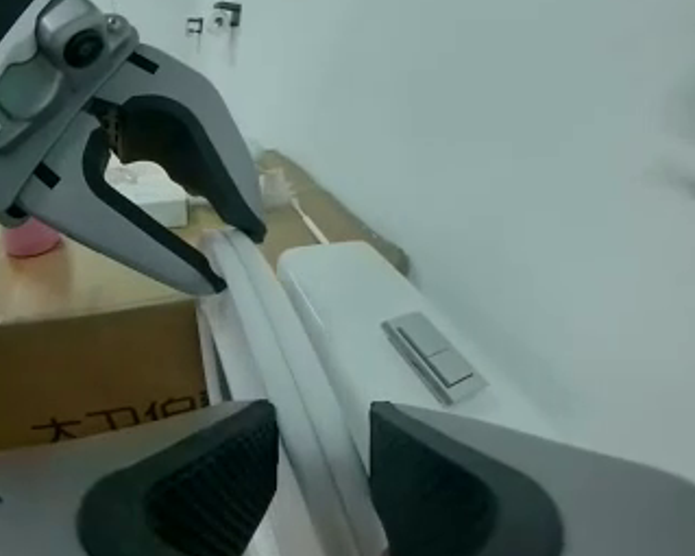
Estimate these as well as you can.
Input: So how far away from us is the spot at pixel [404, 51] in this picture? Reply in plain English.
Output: The camera is separated from the spot at pixel [404, 51] by 18.2 in.
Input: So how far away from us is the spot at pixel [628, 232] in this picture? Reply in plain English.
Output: The camera is separated from the spot at pixel [628, 232] by 10.7 in.
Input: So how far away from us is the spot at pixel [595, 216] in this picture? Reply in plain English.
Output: The camera is separated from the spot at pixel [595, 216] by 11.6 in.
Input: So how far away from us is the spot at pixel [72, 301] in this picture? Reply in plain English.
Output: The camera is separated from the spot at pixel [72, 301] by 12.7 in.
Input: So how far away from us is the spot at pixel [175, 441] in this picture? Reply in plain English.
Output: The camera is separated from the spot at pixel [175, 441] by 2.7 in.
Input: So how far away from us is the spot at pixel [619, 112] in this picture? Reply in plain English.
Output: The camera is separated from the spot at pixel [619, 112] by 9.8 in.
